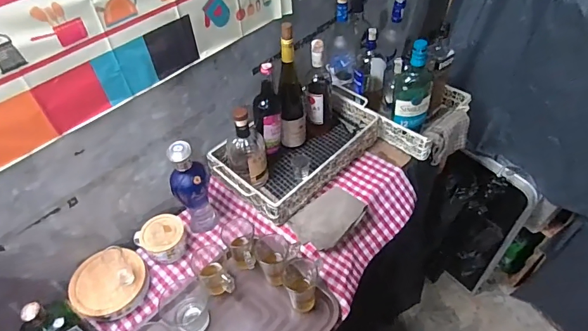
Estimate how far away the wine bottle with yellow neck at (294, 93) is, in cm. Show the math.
Edge pixels: (286, 22), (295, 147)
Actual span ≈ 31.1 cm
Span in pixels = √((295 - 286)² + (147 - 22)²) = 125 px
Focal length ≈ 400 px
Depth = focal length · actual span / span in pixels = 400 · 31.1 / 125 = 99.5 cm
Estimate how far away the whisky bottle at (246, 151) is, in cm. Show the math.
Edge pixels: (239, 106), (251, 185)
Actual span ≈ 19.2 cm
Span in pixels = √((251 - 239)² + (185 - 106)²) = 80 px
Depth = focal length · actual span / span in pixels = 400 · 19.2 / 80 = 96.0 cm
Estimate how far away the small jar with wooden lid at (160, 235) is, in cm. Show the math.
Edge pixels: (133, 238), (187, 237)
Actual span ≈ 12.6 cm
Span in pixels = √((187 - 133)² + (238 - 237)²) = 54 px
Depth = focal length · actual span / span in pixels = 400 · 12.6 / 54 = 93.3 cm
